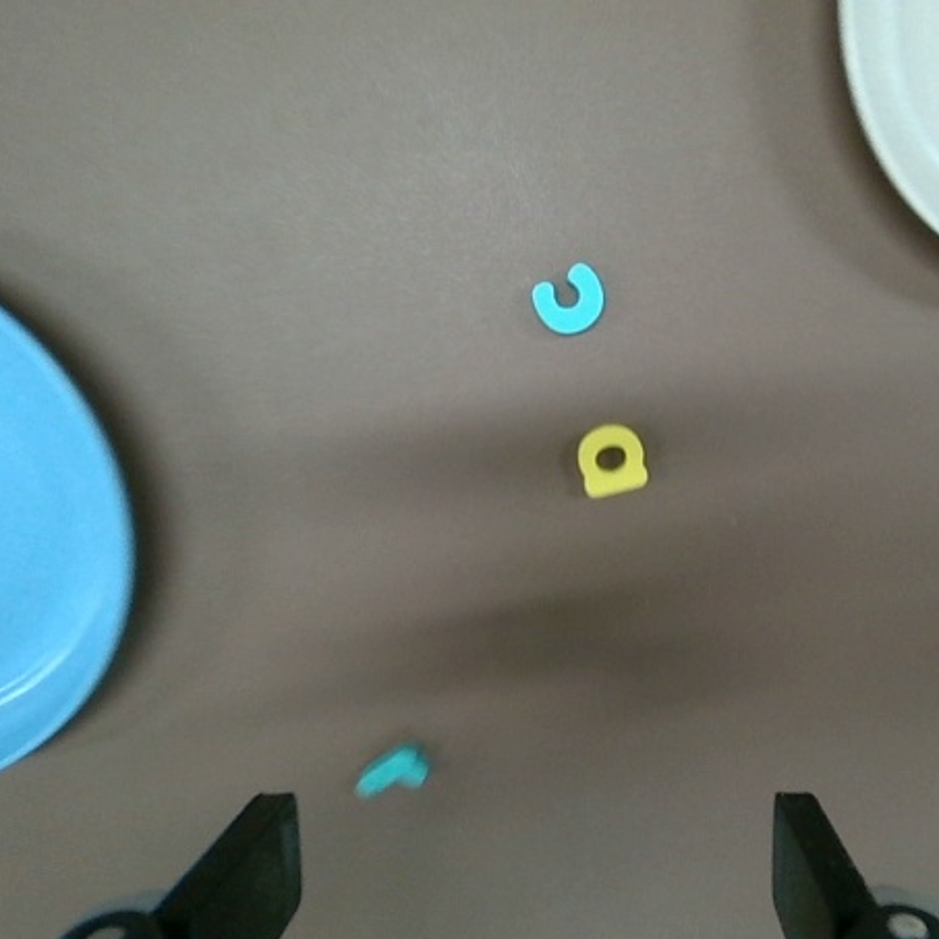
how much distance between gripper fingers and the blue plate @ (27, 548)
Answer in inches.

about 8.8 inches

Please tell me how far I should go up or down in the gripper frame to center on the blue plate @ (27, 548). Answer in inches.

1.5 inches up

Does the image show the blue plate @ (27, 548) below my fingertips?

no

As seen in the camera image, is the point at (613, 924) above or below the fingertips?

below

